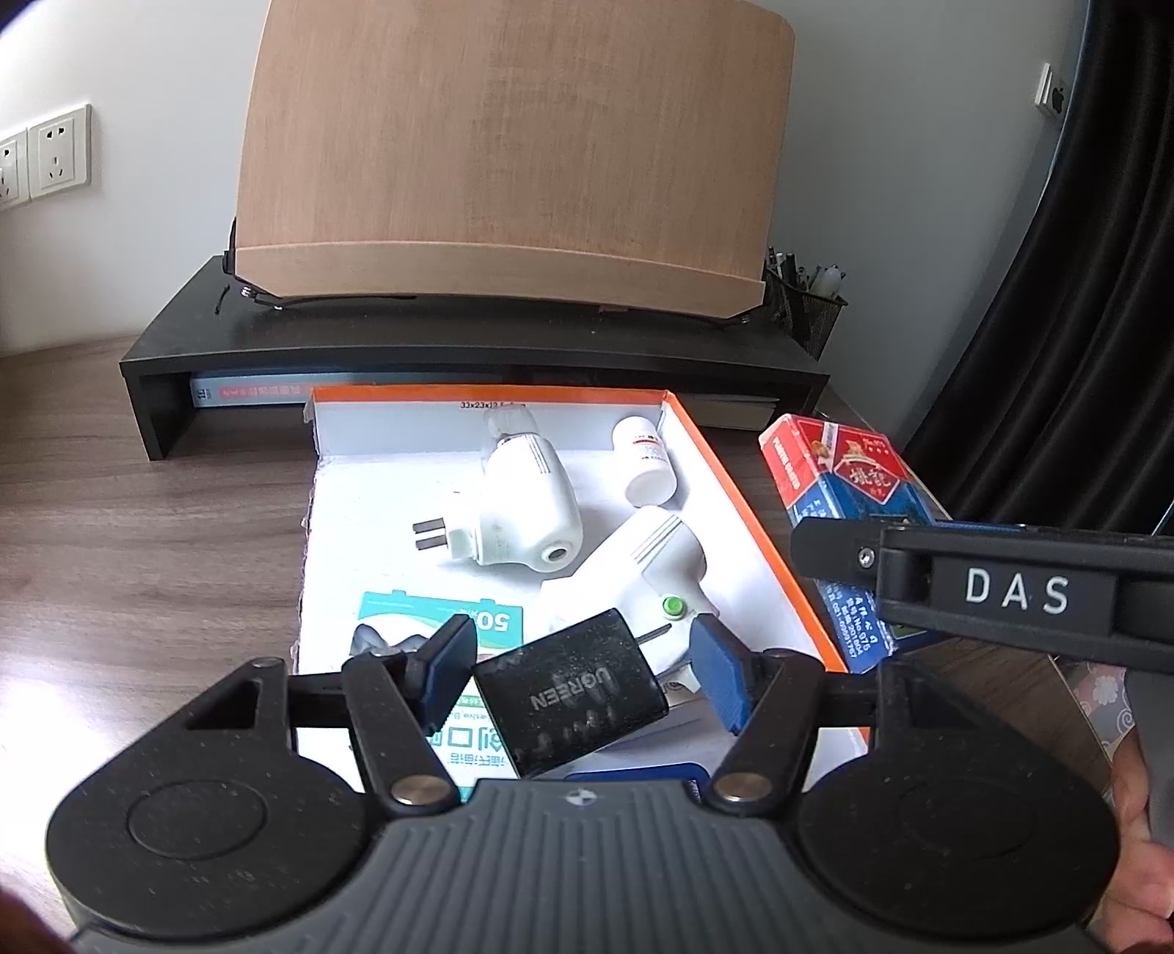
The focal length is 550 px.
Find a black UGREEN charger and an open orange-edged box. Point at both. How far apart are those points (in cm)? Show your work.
Black UGREEN charger: at (571, 690), depth: about 12.3 cm
Open orange-edged box: at (708, 499), depth: about 31.2 cm
Offset across the image: about 8.7 cm
Depth offset = 31.2 - 12.3 = 18.9 cm
Total distance = sqrt(offset across the image^2 + depth offset^2) = sqrt(8.7^2 + 18.9^2) = 20.8 cm
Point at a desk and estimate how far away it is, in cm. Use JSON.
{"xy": [147, 557], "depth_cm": 23.0}
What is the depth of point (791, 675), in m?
0.093
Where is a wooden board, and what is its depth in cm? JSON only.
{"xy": [513, 147], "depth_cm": 30.2}
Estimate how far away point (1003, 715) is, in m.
0.259
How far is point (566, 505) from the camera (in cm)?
25.7
